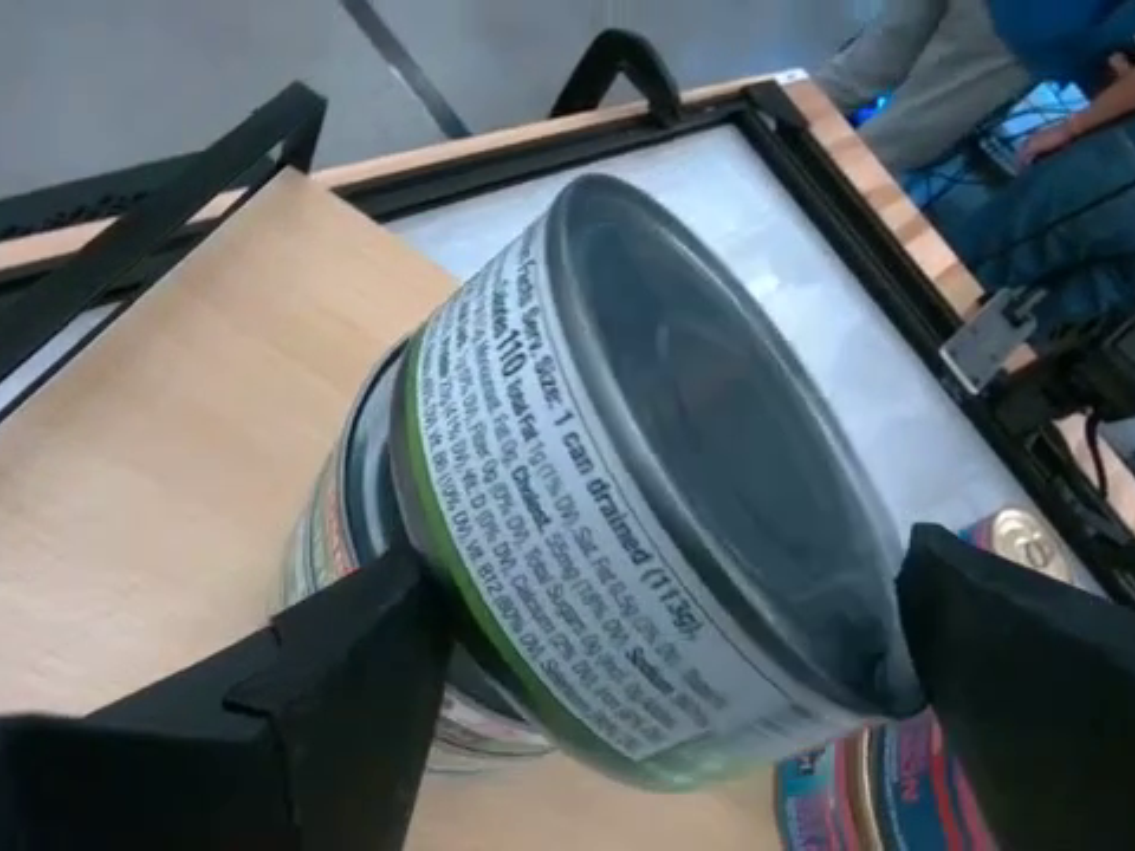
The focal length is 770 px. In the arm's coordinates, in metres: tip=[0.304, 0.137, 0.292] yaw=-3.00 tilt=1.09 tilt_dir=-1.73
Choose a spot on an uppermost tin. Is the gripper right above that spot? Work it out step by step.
Uppermost tin: at (663, 502)
Going straight down, the gripper lands at: (676, 566)
Gap right in the picture ≈ -0.017 m
Gap up in the picture ≈ -0.007 m (as if seen from straight overhead; perspective puts the point's pixel above the landing spot)
Picture right, in the arm's axes = (cos(yaw), sin(yaw)) = (cos(-3.00), sin(-3.00)) = (-0.990, -0.141)
Picture up, in the arm's axes = (-sin(yaw), cos(yaw)) = (0.141, -0.990)
Move = gap right × picture right + gap up × picture up = -0.017 × (-0.990, -0.141) + (-0.007) × (0.141, -0.990) = (0.016, 0.009) m
New position = tip + move = (0.304, 0.137) + (0.016, 0.009) = (0.320, 0.146) m
Length of the move = √(0.016² + 0.009²) = 0.018 m
Lined up (within 0.02 m)? 0.018 < 0.02, so yes
